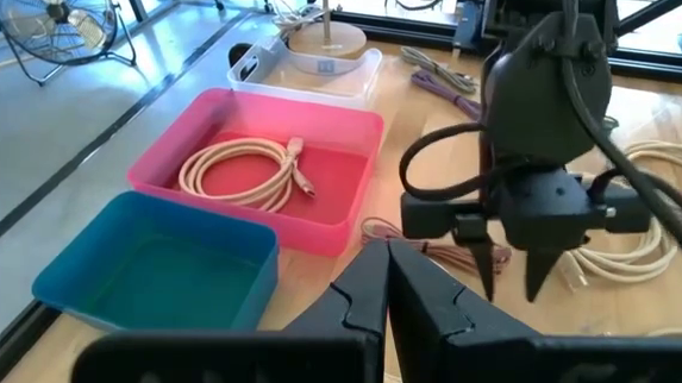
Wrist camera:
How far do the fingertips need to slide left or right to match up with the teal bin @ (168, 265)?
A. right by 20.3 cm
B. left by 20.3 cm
B
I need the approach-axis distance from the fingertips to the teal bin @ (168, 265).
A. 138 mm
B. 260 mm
B
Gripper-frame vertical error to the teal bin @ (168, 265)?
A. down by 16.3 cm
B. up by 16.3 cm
A
